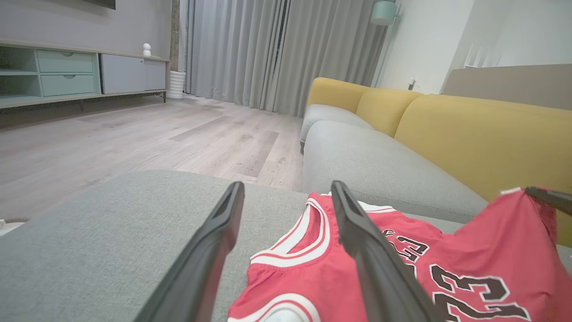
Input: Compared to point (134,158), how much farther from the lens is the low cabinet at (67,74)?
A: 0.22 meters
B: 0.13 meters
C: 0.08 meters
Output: A: 0.22 meters
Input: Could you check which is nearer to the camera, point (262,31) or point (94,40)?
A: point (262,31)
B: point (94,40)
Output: B: point (94,40)
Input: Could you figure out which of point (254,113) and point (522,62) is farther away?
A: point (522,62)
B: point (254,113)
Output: B: point (254,113)
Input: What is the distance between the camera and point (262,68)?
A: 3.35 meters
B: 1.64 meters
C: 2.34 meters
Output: A: 3.35 meters
